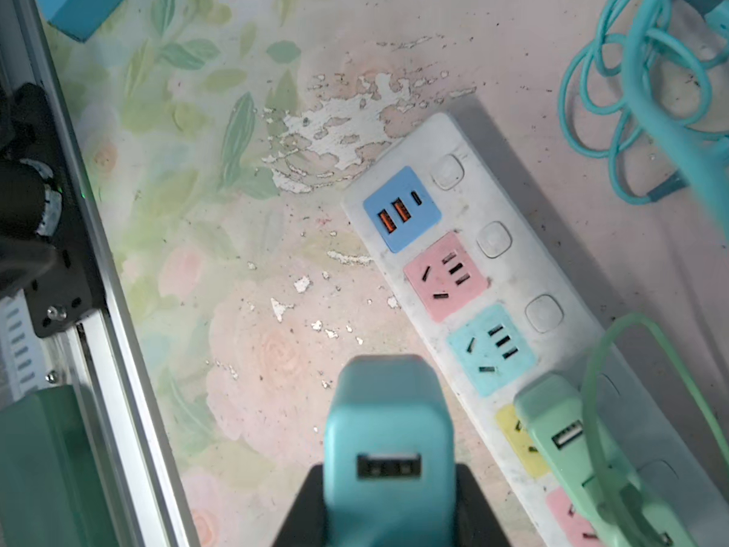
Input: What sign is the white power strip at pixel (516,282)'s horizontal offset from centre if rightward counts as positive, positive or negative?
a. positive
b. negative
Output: a
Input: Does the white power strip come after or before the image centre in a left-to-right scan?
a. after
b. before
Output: a
